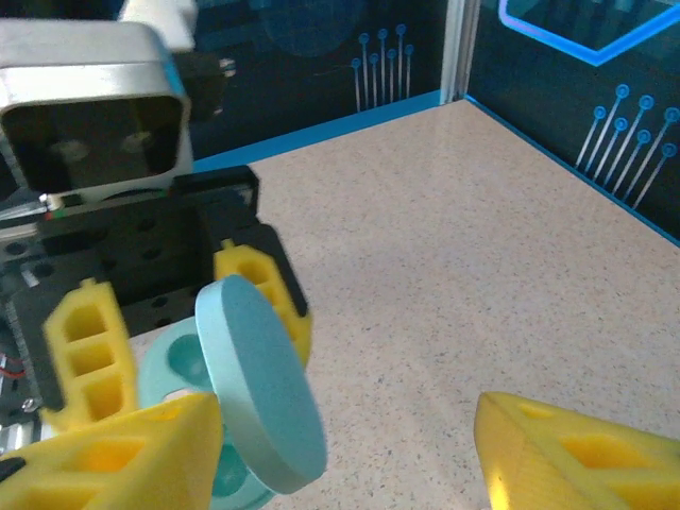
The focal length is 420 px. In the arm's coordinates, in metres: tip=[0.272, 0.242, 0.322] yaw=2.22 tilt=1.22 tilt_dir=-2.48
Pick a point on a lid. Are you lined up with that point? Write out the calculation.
Lid: pixel (260, 394)
Going straight down, the gripper lands: below the image
Error right in the image ≈ -0.022 m
Error up in the image ≈ 0.006 m
Image right, in the arm's axes = (cos(yaw), sin(yaw)) = (cos(2.22), sin(2.22)) = (-0.605, 0.797)
Image up, in the arm's axes = (-sin(yaw), cos(yaw)) = (-0.797, -0.605)
Move = error right × image right + error up × image up = -0.022 × (-0.605, 0.797) + 0.006 × (-0.797, -0.605) = (0.009, -0.021) m
New position = tip + move = (0.272, 0.242) + (0.009, -0.021) = (0.281, 0.221) m
Distance to move = √(0.009² + (-0.021)²) = 0.023 m
Lined up (within 0.02 m)? 0.023 ≥ 0.02, so no
